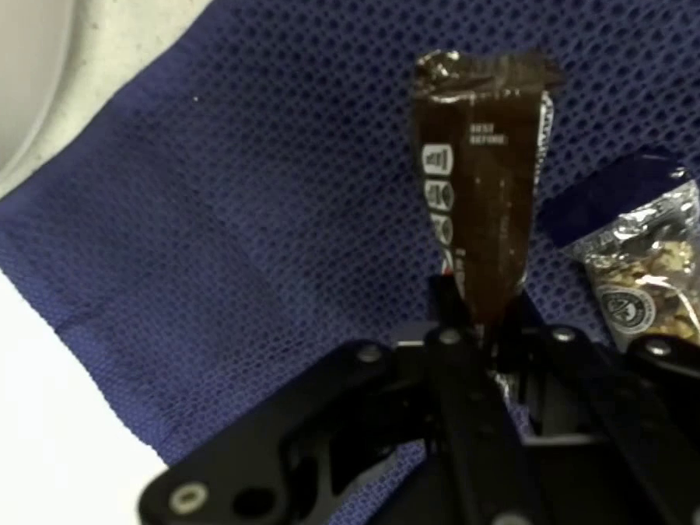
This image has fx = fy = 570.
Please tell me the depth of the spot at [595, 491] as seen from the camera. Give it in inches.
Answer: ~3.3 inches
How far back from the lens is the spot at [289, 409]? Give it in inches.
Answer: ~4.1 inches
How do the spot at [206, 33] and the spot at [595, 17] compare, which is closer to the camera?
Answer: the spot at [595, 17]
how far away is the spot at [206, 33] from the spot at [516, 38]
Give it in inches.
Answer: ~3.9 inches
Say the depth of the spot at [630, 47]. Give it in inches.
Answer: ~6.4 inches
Could you work out the distance between the spot at [595, 491] and the spot at [289, 409]? Give it in inches.
Answer: ~2.0 inches
Of the two, the spot at [687, 490] and the spot at [516, 38], which is closest to the camera?
Answer: the spot at [687, 490]
